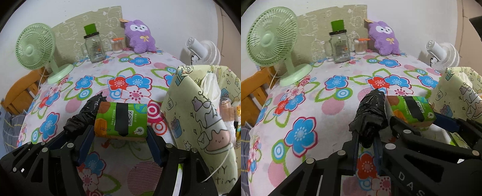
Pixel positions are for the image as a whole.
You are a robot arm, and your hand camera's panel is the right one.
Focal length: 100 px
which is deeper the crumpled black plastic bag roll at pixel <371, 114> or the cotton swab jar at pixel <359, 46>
the cotton swab jar
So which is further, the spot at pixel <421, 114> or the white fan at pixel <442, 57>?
the white fan at pixel <442, 57>
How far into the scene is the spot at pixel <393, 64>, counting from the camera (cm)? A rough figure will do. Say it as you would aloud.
thirty-six centimetres
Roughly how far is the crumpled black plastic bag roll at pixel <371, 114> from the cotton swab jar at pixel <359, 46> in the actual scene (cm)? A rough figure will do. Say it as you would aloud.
forty-three centimetres
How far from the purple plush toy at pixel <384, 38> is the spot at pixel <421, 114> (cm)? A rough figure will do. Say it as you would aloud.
forty-two centimetres
